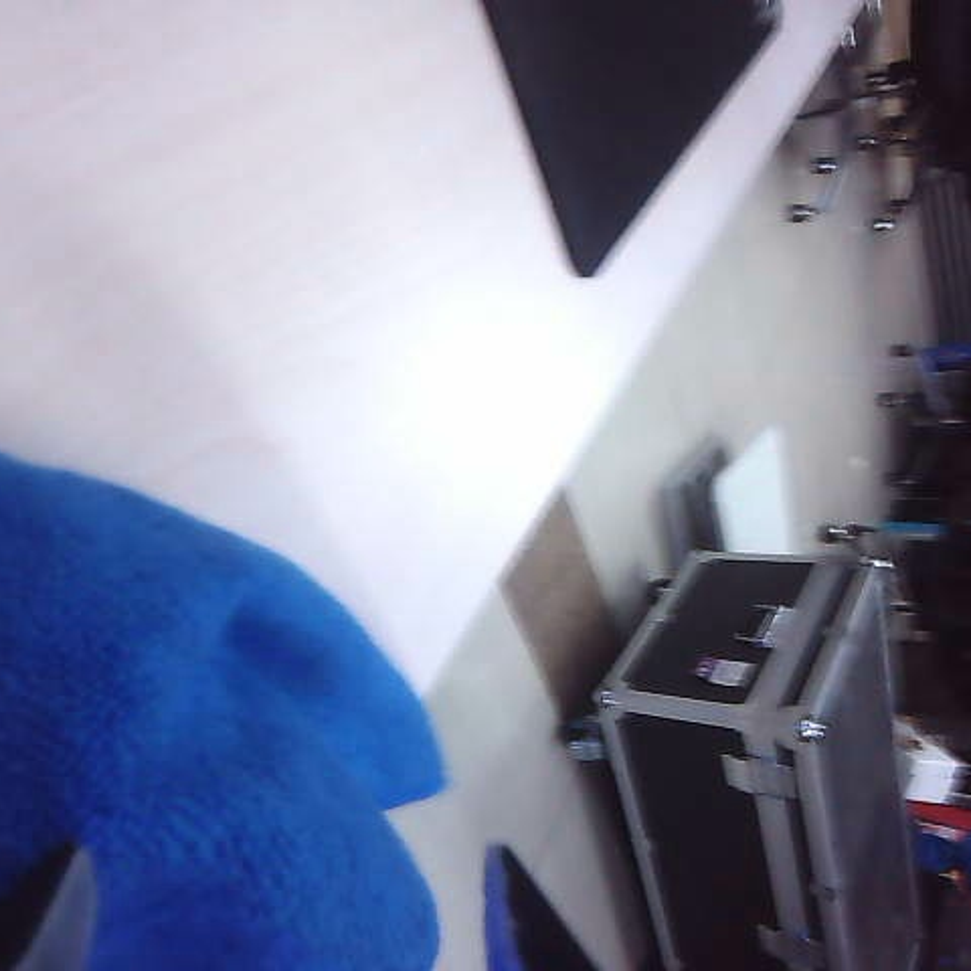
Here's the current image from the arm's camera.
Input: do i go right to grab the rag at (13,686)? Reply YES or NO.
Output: NO
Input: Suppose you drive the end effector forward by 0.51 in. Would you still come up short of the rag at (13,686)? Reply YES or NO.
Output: YES
